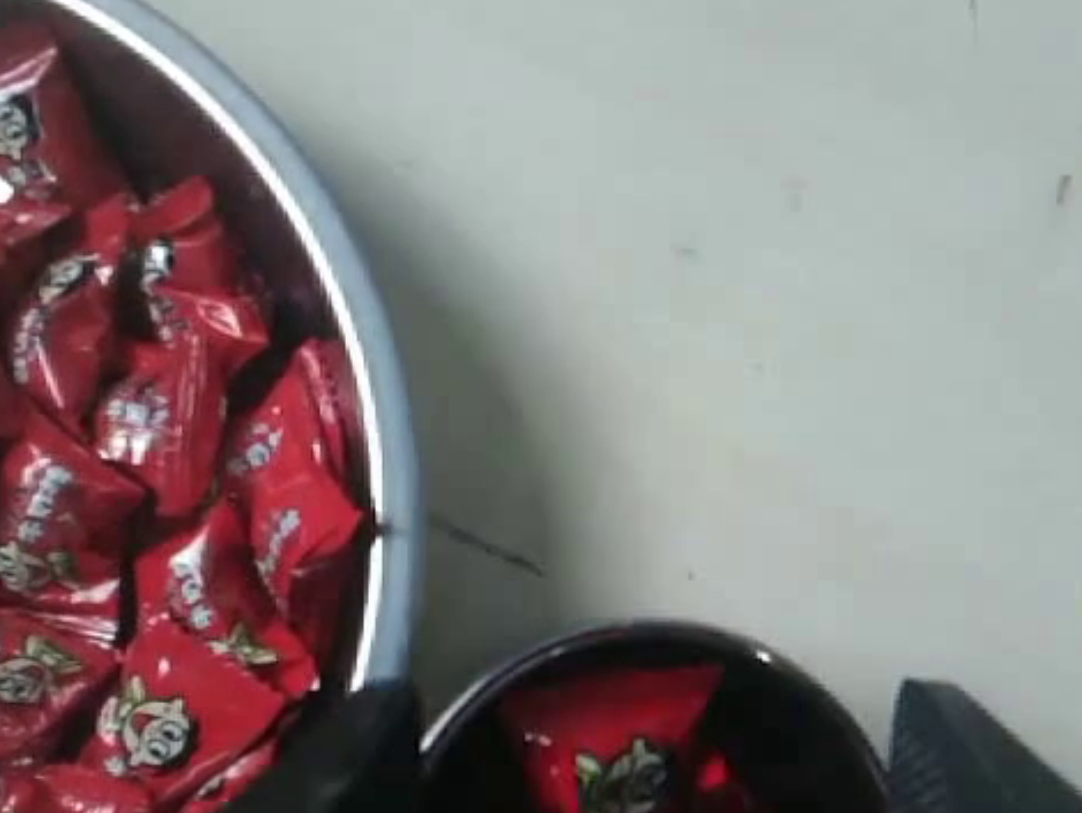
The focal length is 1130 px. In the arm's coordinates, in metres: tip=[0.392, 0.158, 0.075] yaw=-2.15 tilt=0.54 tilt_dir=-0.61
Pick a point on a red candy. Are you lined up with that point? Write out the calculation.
Red candy: at (67, 505)
Going straight down, the gripper lands at: (652, 742)
Gap right in the picture ≈ -0.100 m
Gap up in the picture ≈ 0.036 m
Picture right, in the arm's axes = (cos(yaw), sin(yaw)) = (cos(-2.15), sin(-2.15)) = (-0.547, -0.837)
Picture up, in the arm's axes = (-sin(yaw), cos(yaw)) = (0.837, -0.547)
Move = gap right · picture right + gap up · picture up = -0.100 · (-0.547, -0.837) + 0.036 · (0.837, -0.547) = (0.085, 0.064) m
Target = tip + move = (0.392, 0.158) + (0.085, 0.064) = (0.477, 0.222) m
Distance to move = √(0.085² + 0.064²) = 0.106 m
Lined up (within 0.02 m)? 0.106 ≥ 0.02, so no
